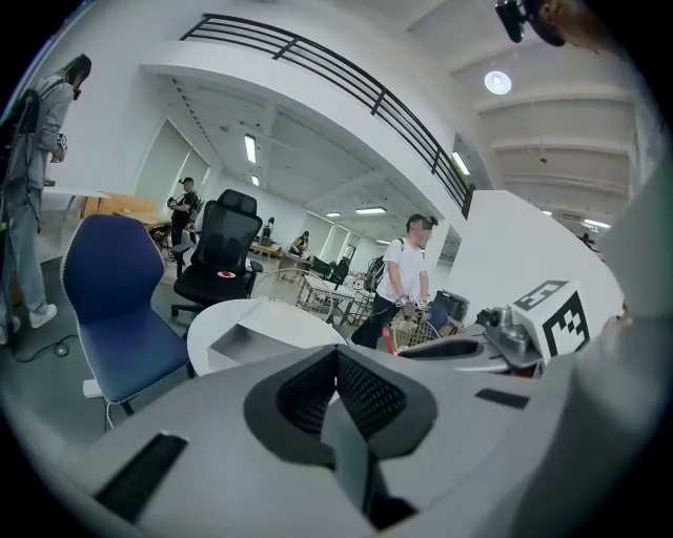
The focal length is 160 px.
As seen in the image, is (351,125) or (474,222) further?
(474,222)

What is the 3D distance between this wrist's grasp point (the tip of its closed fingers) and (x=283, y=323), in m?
0.351

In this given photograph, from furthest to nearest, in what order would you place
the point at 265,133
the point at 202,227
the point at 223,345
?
the point at 265,133, the point at 202,227, the point at 223,345

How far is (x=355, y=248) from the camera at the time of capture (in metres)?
5.409

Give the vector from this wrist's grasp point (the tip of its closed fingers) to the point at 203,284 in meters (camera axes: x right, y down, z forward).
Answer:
(-0.921, 0.064, 0.806)

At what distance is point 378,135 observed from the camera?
1.683 m

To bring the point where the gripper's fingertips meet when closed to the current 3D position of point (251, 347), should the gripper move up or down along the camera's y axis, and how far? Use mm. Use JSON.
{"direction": "down", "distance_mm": 152}

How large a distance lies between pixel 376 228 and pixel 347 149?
10.595 feet

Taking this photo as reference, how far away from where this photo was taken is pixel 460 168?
10.939ft

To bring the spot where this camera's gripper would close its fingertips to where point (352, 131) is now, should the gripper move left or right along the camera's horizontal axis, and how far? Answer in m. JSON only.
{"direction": "right", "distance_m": 0.201}

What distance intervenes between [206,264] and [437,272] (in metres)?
5.614

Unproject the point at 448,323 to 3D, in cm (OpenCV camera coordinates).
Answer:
(174.4, 86.1, 207.2)

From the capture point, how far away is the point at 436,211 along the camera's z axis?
257.1 cm

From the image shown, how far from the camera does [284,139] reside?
2394 mm

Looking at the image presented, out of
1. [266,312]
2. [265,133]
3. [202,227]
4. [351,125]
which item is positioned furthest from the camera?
[265,133]

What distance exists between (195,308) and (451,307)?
341.7 cm

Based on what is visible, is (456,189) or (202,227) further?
(456,189)

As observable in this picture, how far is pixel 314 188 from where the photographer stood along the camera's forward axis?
14.790 ft

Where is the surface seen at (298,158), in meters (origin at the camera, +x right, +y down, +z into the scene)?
(-0.804, -2.380, 3.009)

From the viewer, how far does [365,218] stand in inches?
198.33

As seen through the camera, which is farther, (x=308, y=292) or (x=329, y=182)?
(x=329, y=182)

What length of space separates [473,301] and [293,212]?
5.954 meters

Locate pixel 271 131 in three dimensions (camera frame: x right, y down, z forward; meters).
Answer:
(-1.091, -2.344, 2.138)

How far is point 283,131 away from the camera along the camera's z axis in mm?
2180

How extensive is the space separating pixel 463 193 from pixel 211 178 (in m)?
7.445

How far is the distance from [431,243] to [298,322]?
315.6 cm

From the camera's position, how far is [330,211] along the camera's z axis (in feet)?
17.307
